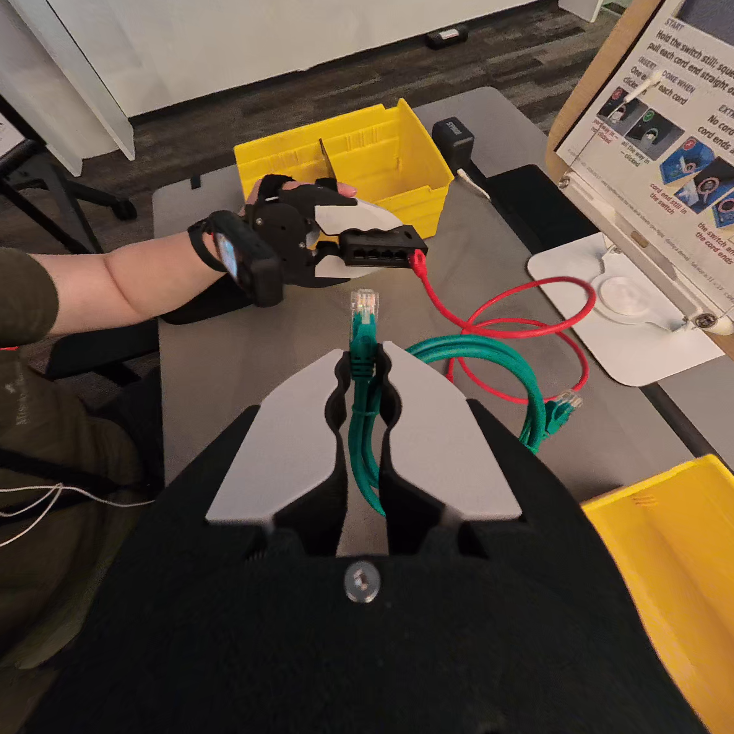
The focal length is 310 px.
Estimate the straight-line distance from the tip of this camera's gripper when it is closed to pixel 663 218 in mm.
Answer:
318

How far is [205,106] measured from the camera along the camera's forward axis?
2230 millimetres

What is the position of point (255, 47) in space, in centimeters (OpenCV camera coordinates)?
(-74.8, -214.7, 206.8)

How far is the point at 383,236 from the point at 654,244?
0.247m

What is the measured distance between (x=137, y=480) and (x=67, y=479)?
0.373 ft

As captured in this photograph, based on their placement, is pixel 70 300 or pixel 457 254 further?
pixel 457 254

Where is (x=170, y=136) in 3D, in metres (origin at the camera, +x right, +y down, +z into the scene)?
(-1.340, -1.569, 2.098)

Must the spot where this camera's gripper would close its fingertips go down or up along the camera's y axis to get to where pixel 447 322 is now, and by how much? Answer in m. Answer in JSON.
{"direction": "up", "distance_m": 0.055}

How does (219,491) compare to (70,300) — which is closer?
(219,491)

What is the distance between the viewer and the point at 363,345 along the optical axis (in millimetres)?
136

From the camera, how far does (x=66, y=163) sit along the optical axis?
75.54 inches

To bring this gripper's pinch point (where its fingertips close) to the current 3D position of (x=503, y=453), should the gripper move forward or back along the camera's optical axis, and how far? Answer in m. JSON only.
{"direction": "back", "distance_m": 0.067}

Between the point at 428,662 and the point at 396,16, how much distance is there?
10.821 feet

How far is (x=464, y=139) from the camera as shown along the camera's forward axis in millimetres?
509

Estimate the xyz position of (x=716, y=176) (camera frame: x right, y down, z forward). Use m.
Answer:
(0.274, -0.150, 0.242)

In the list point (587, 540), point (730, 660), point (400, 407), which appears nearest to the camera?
point (587, 540)

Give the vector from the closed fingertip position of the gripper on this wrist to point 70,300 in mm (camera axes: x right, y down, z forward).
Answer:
(-360, -75, 231)

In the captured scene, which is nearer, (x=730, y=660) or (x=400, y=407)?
(x=400, y=407)

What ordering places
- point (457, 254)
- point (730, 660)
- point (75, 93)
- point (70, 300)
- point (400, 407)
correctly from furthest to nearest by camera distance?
point (75, 93), point (457, 254), point (70, 300), point (730, 660), point (400, 407)

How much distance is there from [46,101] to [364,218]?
108.47 inches

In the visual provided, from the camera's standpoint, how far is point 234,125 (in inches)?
81.69

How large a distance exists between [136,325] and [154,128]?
2451 mm

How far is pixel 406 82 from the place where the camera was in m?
2.115

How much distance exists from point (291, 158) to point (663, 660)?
2.489 feet

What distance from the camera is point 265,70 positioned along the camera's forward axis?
7.170 ft

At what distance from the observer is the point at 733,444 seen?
1.097ft

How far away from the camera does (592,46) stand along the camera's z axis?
209.8cm
